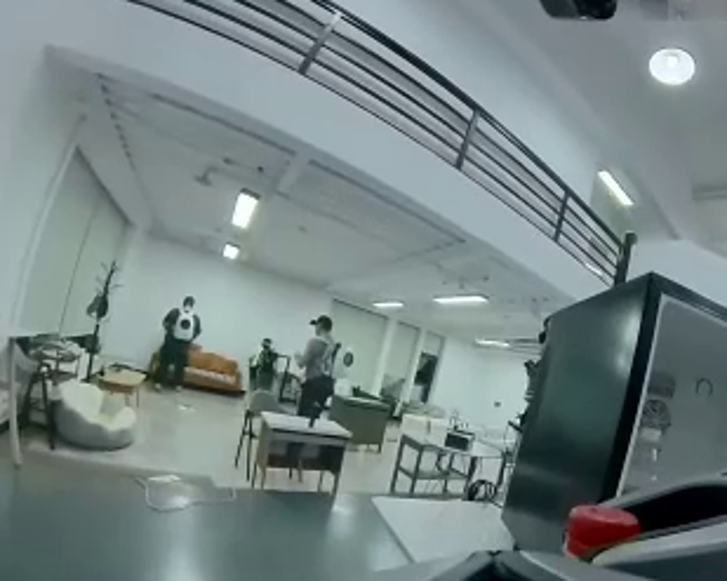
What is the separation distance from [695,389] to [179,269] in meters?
7.562

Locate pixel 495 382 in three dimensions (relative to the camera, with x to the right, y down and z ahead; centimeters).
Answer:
(254.8, 178.5, 651.0)

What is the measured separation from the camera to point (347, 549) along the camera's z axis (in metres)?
1.748

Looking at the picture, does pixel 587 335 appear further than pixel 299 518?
No

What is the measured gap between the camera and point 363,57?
309.4cm

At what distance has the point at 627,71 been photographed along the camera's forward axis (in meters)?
3.933

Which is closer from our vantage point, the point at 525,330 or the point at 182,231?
the point at 525,330

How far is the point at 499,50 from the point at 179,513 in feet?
17.353

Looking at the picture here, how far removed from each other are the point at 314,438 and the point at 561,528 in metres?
2.451

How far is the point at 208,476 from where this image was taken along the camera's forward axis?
2.897 metres

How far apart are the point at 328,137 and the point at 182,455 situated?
10.427ft

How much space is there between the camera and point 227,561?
4.778 feet

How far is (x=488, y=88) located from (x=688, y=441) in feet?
13.811

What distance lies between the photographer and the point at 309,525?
1.993 m

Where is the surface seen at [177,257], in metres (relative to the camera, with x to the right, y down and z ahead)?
(-3.431, -0.685, 6.811)

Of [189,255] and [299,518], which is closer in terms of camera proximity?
[299,518]

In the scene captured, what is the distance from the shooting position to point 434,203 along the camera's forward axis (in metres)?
3.054

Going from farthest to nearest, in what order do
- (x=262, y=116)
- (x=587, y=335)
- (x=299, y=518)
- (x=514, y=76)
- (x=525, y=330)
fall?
1. (x=525, y=330)
2. (x=514, y=76)
3. (x=262, y=116)
4. (x=299, y=518)
5. (x=587, y=335)

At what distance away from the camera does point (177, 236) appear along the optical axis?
6.818 metres

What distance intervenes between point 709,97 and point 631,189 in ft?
6.733

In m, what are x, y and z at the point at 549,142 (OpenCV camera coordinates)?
(2.221, -2.035, 4.129)

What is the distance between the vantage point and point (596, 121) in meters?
4.332

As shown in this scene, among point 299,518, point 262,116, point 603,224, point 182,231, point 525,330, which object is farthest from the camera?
point 182,231
